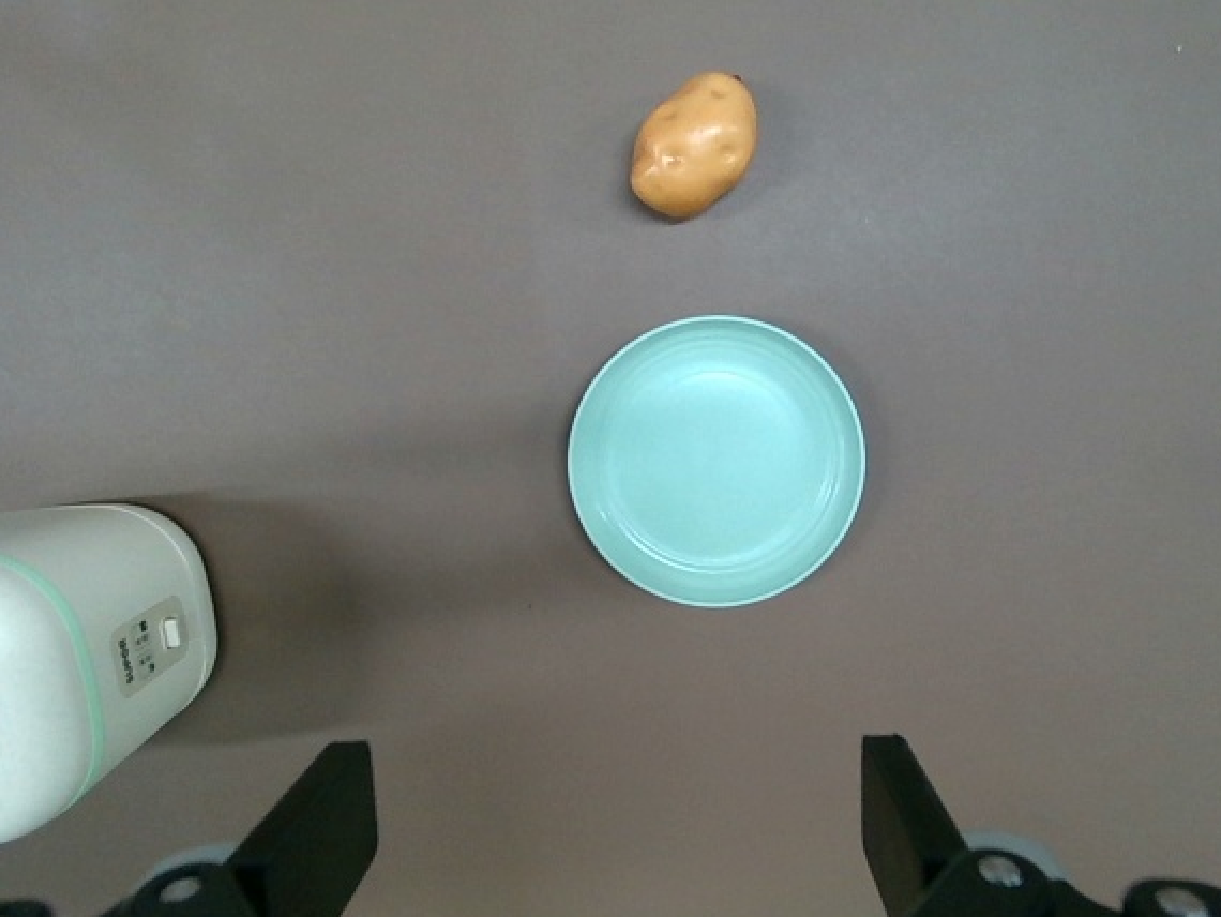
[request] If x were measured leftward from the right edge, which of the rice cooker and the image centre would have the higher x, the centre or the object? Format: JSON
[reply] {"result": "the object"}
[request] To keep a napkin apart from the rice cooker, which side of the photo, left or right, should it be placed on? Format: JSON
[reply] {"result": "right"}
